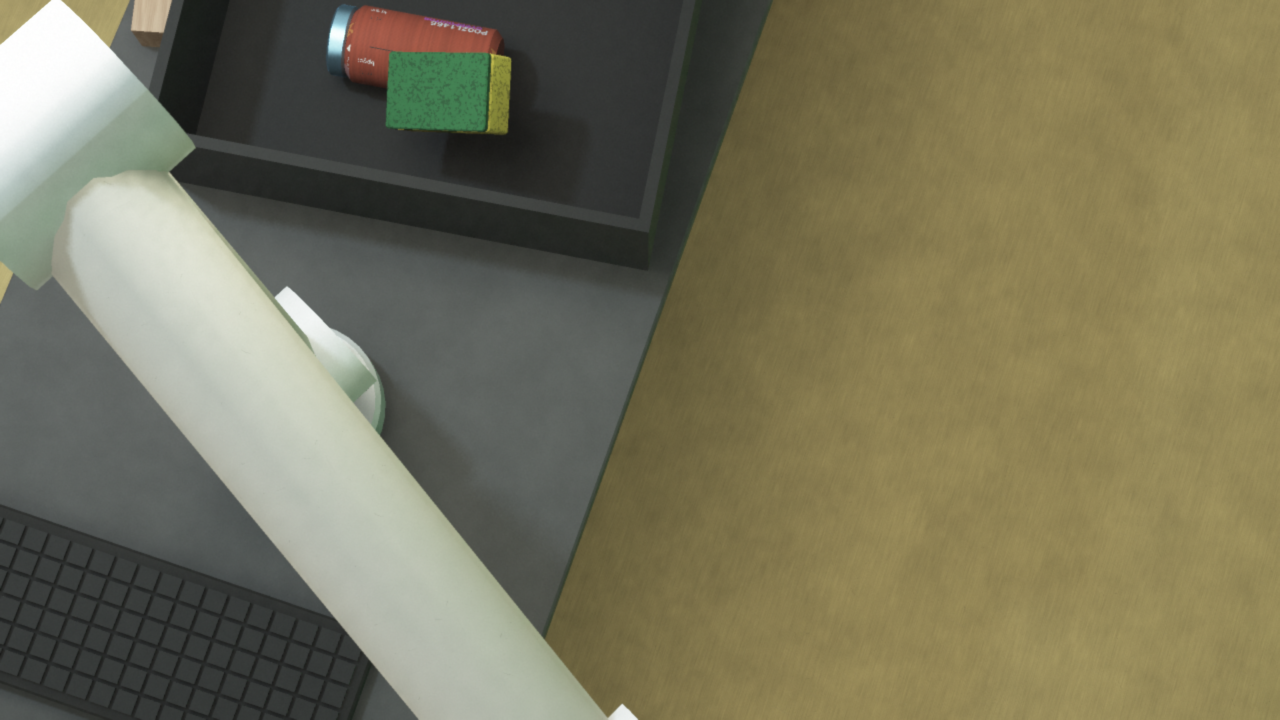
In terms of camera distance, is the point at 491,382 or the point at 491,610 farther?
the point at 491,382

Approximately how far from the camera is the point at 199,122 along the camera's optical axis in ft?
5.245

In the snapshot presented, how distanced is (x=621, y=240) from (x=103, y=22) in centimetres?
107.8

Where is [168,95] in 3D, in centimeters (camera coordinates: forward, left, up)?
(150.3, 36.9, 20.7)

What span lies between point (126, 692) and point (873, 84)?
1206 mm

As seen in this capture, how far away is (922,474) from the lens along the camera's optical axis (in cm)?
220.6

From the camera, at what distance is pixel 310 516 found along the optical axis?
37.52 inches

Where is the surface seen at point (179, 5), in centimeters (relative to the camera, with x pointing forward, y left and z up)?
(149.5, 35.8, 27.6)

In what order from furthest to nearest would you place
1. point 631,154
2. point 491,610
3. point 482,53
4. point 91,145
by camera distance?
point 631,154 > point 482,53 > point 491,610 > point 91,145

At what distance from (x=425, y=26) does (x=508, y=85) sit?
102 mm

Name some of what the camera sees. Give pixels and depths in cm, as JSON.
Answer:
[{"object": "sponge", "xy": [448, 92], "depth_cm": 149.1}]

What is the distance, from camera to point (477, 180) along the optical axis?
1.589 m

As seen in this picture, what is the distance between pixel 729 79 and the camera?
1.609 m

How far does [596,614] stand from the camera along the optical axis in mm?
2175

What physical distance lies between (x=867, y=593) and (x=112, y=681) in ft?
3.140

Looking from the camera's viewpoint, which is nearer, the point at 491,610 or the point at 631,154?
the point at 491,610

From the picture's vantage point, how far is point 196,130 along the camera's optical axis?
1596 millimetres

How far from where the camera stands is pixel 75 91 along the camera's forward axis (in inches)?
35.96
